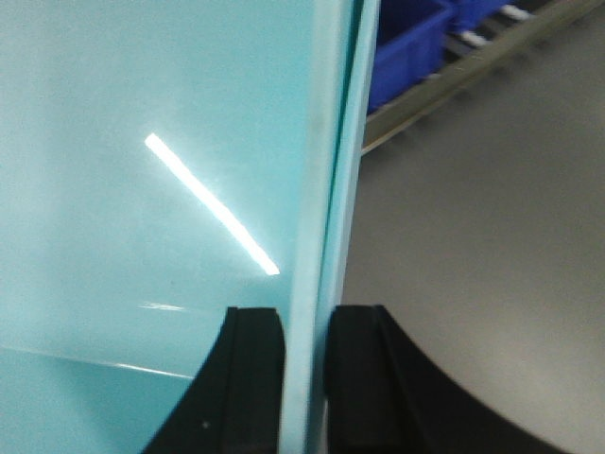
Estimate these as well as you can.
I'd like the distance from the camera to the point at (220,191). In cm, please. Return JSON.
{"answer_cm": 19.0}
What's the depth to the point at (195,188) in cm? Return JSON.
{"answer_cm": 19.1}
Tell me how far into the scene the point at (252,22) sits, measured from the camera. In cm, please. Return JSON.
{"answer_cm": 18.1}
